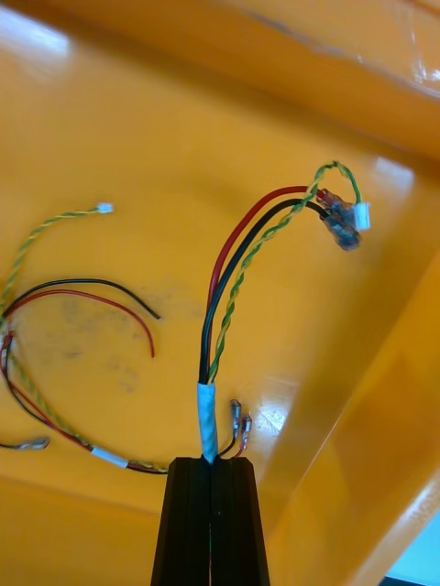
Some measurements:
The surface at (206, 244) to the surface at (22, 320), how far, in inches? Around 4.2 inches
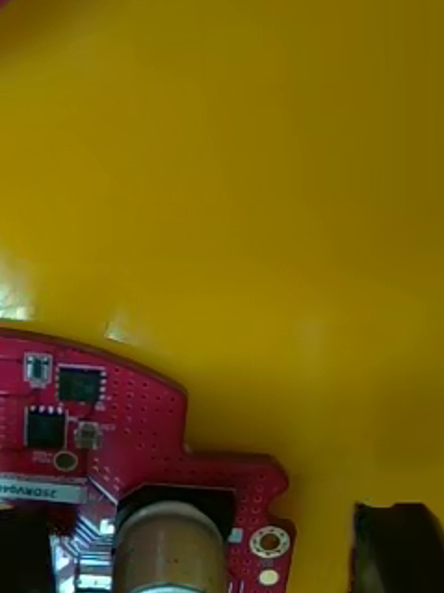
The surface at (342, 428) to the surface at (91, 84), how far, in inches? Around 2.5 inches
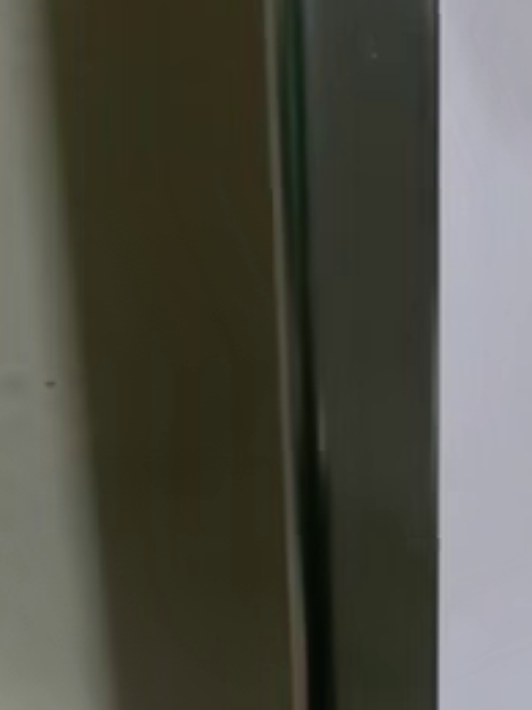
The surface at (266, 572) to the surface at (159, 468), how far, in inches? Around 0.7 inches
